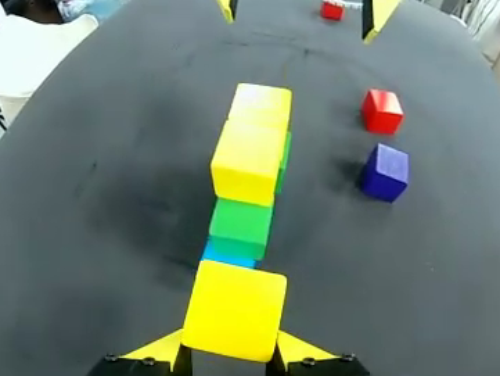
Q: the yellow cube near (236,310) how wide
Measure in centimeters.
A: Roughly 3 centimeters.
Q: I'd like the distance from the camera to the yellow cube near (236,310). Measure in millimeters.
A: It's 94 millimeters away.
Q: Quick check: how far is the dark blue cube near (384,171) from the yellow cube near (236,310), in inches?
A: I get 7 inches.
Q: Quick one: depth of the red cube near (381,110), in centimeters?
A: Close to 23 centimeters.
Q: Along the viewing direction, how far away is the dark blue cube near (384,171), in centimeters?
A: The camera is 20 centimeters from the dark blue cube near (384,171).
